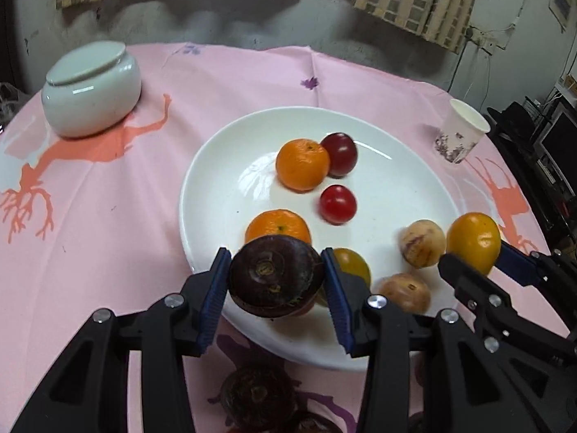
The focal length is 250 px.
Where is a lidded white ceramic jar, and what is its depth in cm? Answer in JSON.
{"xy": [90, 89], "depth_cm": 19.7}
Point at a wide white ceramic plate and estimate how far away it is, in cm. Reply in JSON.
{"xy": [209, 158], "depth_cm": 20.4}
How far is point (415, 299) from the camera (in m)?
0.136
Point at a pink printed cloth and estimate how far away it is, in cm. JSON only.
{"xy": [111, 183], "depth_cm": 19.6}
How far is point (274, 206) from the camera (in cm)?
21.2
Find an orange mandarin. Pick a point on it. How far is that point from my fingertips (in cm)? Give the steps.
Where the fingertips would meet: pixel (274, 254), depth: about 13.1 cm
Orange mandarin: pixel (279, 225), depth: about 15.7 cm
Forward = object depth - fingertip depth = 15.7 - 13.1 = 2.6 cm
Right of the fingertips: about 0.3 cm
Down from the fingertips: about -1.2 cm
Straight-line distance = sqrt(forward^2 + right^2 + down^2) = sqrt(2.6^2 + 0.3^2 + (-1.2)^2) = 2.9 cm
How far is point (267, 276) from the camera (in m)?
0.100
